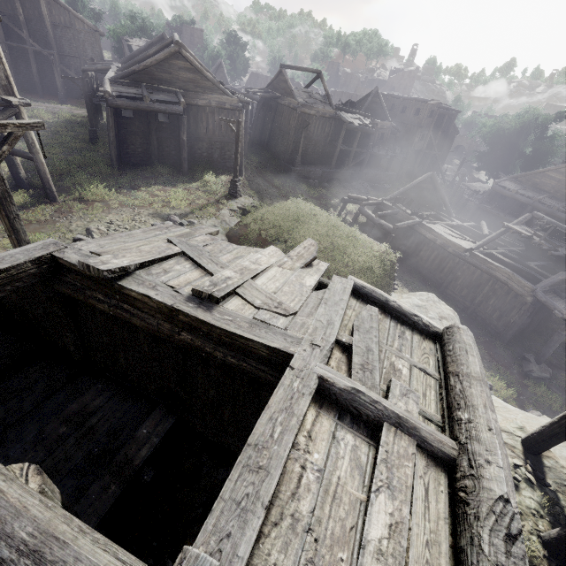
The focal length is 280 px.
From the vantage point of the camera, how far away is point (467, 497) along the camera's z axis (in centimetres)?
276

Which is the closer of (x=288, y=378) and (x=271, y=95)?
(x=288, y=378)

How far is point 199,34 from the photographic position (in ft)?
189

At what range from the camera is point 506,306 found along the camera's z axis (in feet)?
58.6

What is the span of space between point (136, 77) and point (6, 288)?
70.9 feet

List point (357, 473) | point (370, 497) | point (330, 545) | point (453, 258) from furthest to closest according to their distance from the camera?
point (453, 258) → point (357, 473) → point (370, 497) → point (330, 545)

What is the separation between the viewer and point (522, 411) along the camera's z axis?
375 inches

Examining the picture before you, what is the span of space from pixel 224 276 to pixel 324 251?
1118cm

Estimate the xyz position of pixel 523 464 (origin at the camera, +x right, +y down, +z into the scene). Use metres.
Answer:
(5.96, 4.51, 7.02)

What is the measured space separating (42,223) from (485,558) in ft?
57.0

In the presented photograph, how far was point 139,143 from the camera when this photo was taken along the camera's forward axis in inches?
843

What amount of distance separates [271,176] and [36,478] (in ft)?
102

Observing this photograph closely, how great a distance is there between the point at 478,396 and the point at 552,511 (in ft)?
17.5

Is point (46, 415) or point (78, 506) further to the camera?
point (46, 415)

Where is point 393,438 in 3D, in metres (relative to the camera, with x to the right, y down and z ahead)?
(1.22, 1.71, 3.11)

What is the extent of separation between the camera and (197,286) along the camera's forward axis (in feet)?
13.8

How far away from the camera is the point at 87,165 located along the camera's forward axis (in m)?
20.1

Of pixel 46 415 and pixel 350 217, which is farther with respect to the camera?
pixel 350 217

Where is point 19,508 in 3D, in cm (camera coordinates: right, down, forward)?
(-185, 158, 199)

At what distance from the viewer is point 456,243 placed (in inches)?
805

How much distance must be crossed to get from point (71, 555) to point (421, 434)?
127 inches

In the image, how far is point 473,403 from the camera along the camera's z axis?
11.5 ft

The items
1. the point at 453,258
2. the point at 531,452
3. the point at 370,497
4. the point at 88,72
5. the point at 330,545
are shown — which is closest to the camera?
the point at 330,545
